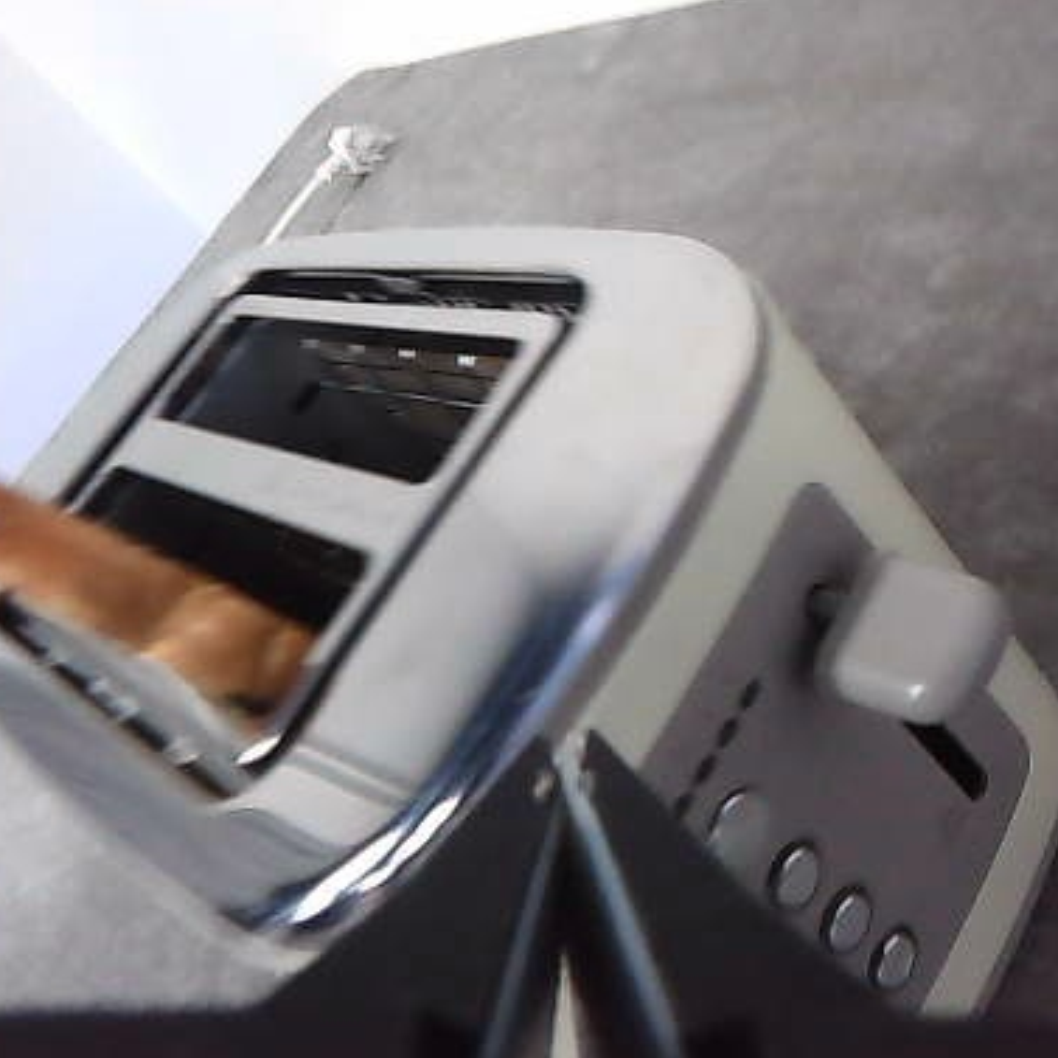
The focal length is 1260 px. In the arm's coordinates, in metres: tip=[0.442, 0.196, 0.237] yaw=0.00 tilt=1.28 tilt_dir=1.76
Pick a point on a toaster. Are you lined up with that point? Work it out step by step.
Toaster: pixel (554, 484)
Going straight down, the gripper lands: below the picture
Offset right in the picture ~ -0.020 m
Offset up in the picture ~ 0.094 m
Picture right, in the arm's axes = (cos(yaw), sin(yaw)) = (cos(0.00), sin(0.00)) = (1.000, 0.000)
Picture up, in the arm's axes = (-sin(yaw), cos(yaw)) = (0.000, 1.000)
Move = offset right * picture right + offset up * picture up = -0.020 * (1.000, 0.000) + 0.094 * (0.000, 1.000) = (-0.020, 0.094) m
New position = tip + move = (0.442, 0.196) + (-0.020, 0.094) = (0.422, 0.290) m
Distance to move = sqrt((-0.020)**2 + 0.094**2) = 0.096 m
Lined up (within 0.02 m)? 0.096 >= 0.02, so no
